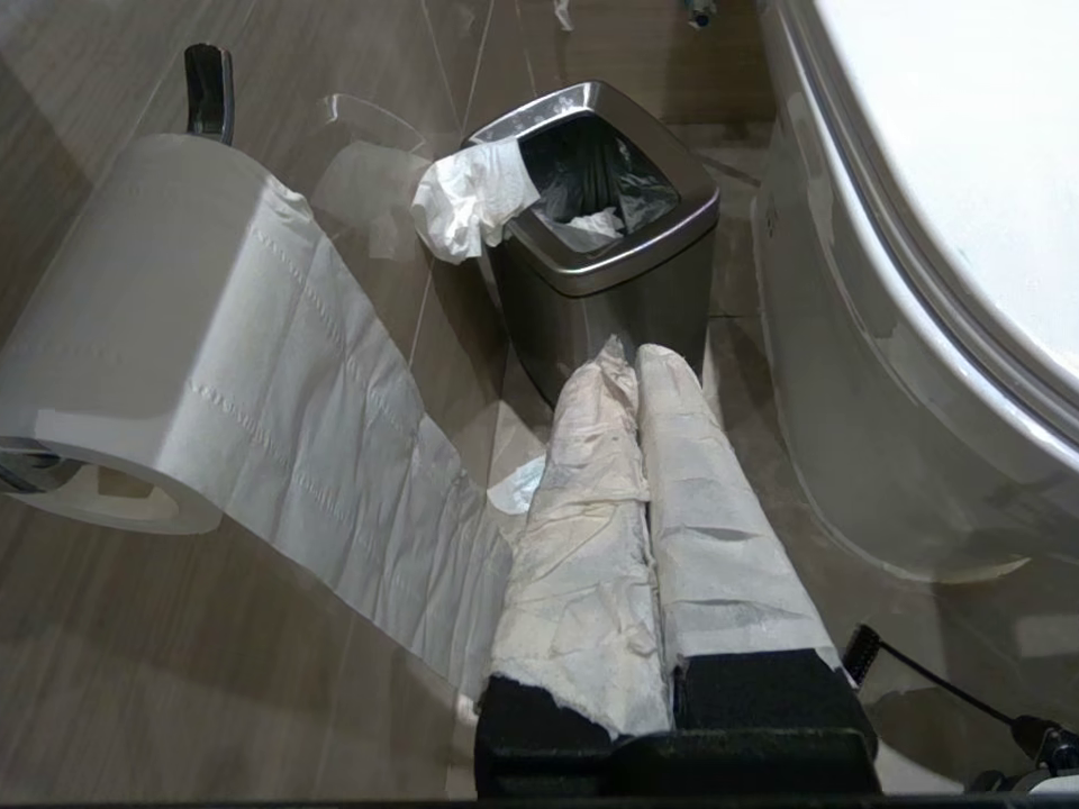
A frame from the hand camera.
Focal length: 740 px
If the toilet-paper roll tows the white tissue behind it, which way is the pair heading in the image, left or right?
left

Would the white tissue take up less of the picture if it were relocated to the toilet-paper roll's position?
no

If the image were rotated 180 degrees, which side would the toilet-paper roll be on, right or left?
right

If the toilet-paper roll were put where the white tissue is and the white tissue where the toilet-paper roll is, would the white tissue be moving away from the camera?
no

